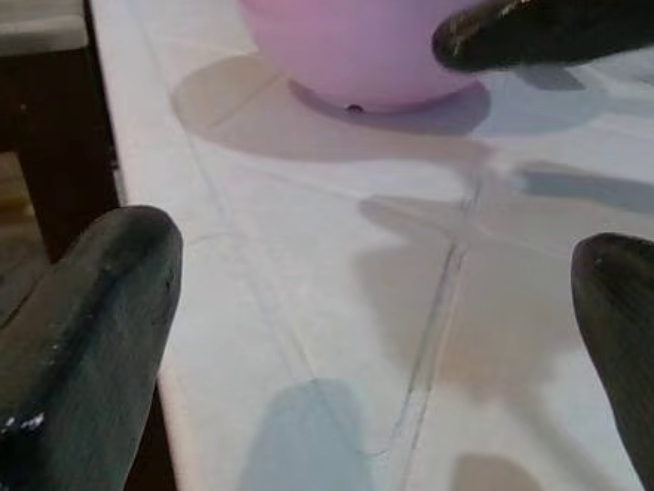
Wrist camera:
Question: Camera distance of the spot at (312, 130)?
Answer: about 0.251 meters

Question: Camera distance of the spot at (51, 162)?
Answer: about 0.445 meters

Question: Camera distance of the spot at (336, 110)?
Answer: about 0.267 meters

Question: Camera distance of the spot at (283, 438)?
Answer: about 0.129 meters

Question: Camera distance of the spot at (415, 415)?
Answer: about 0.134 meters

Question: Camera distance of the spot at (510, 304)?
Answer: about 0.163 meters

